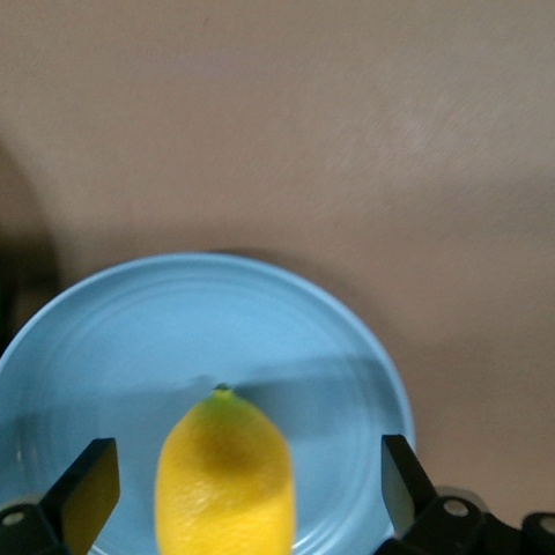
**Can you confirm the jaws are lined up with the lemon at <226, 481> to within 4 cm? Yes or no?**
yes

